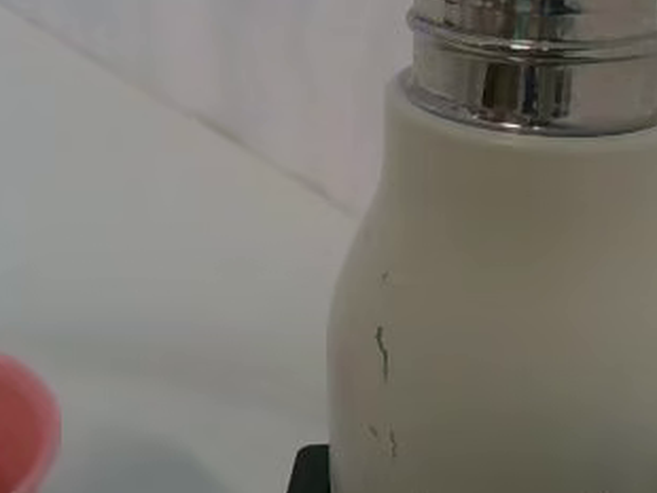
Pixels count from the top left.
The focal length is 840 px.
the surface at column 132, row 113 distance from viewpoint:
0.580 meters
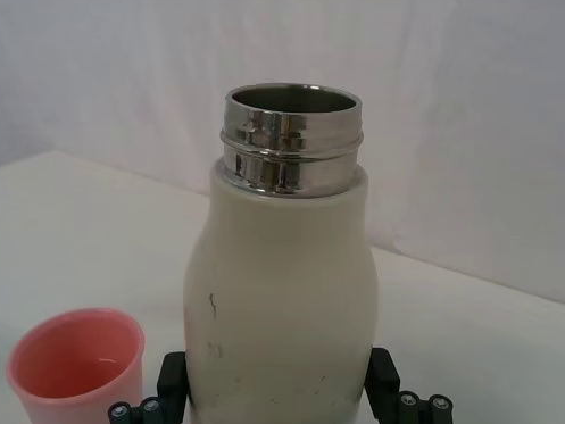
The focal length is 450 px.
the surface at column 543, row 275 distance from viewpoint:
0.417 meters
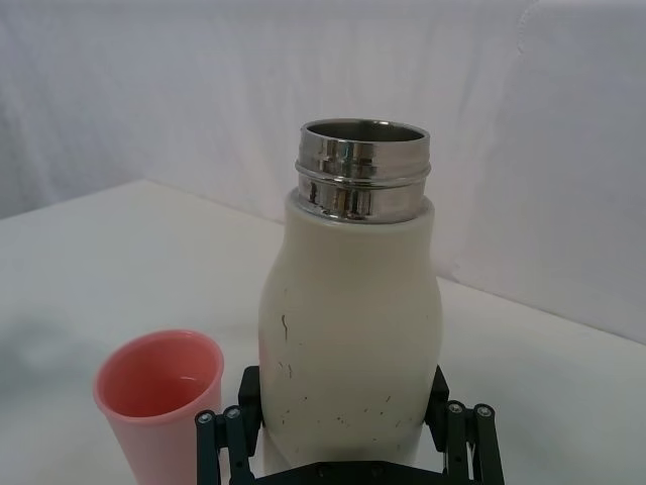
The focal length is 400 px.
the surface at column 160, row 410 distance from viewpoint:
0.253 meters
